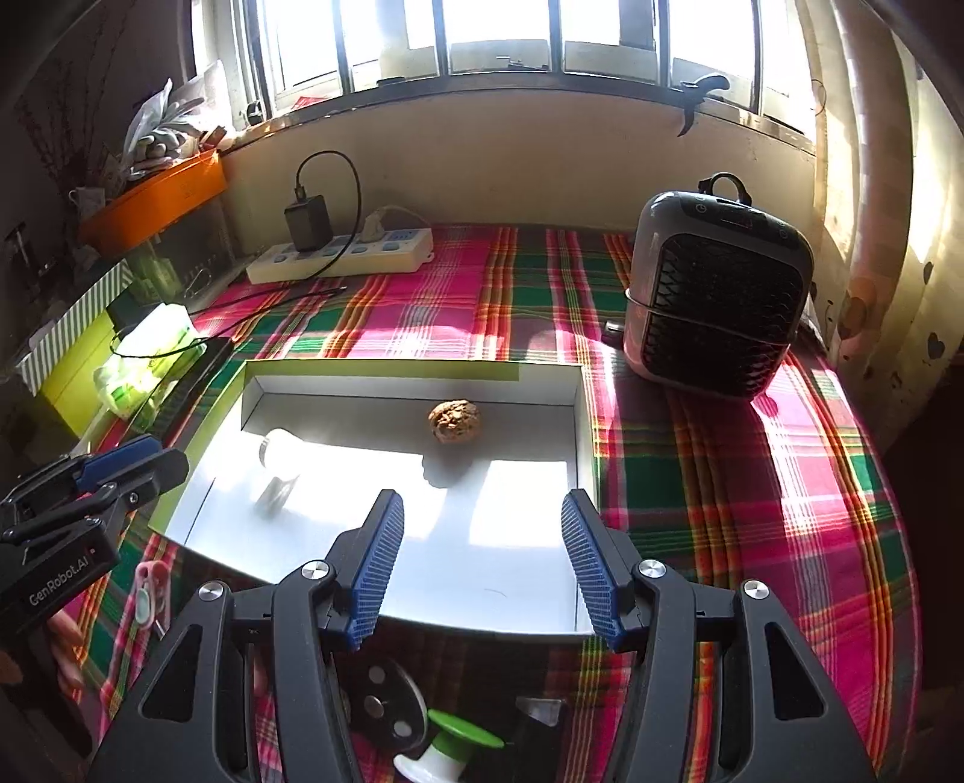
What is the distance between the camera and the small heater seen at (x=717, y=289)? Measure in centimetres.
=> about 17.0 centimetres
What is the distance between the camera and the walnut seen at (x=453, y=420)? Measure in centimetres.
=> about 20.2 centimetres
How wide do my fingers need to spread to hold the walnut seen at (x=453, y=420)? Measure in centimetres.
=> about 2.8 centimetres
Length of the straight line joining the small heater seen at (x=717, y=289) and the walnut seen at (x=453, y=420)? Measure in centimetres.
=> about 16.8 centimetres
